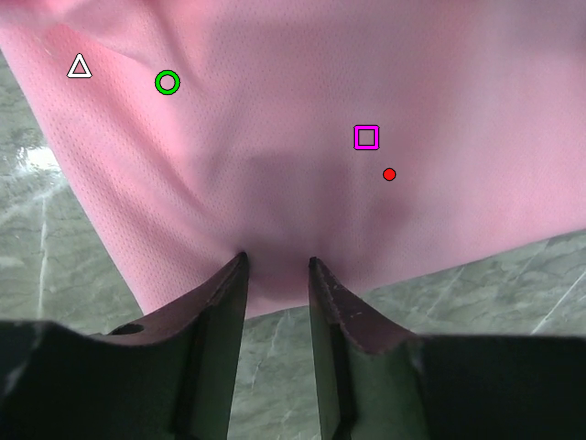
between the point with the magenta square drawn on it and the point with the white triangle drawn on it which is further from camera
The point with the magenta square drawn on it.

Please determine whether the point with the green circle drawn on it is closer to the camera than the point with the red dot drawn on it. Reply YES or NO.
YES.

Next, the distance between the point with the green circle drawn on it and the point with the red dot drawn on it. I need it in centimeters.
8.6 cm.

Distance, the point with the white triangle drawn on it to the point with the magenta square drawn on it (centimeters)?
9.7 cm.

